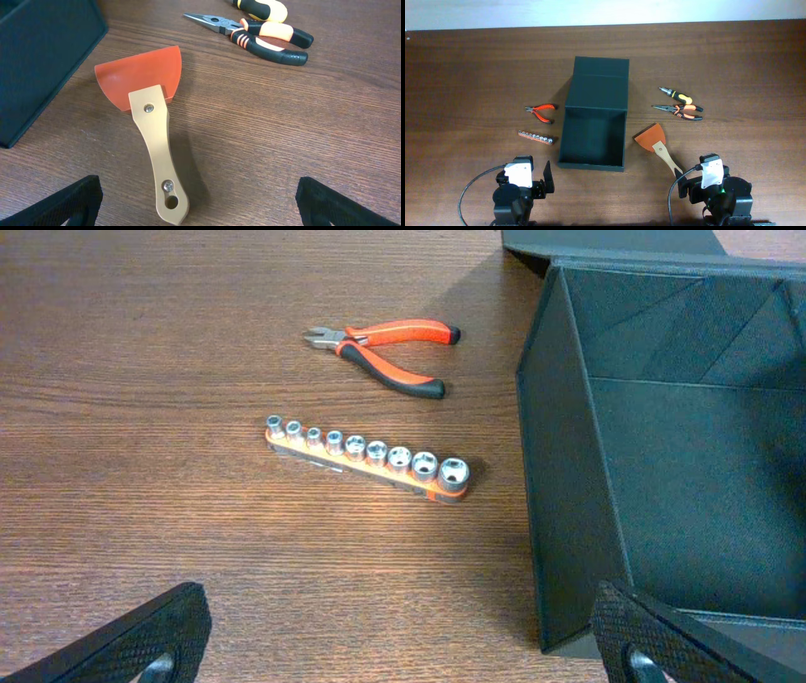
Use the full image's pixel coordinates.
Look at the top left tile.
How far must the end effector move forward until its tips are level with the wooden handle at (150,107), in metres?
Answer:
0.112
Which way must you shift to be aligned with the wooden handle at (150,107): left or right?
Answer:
left
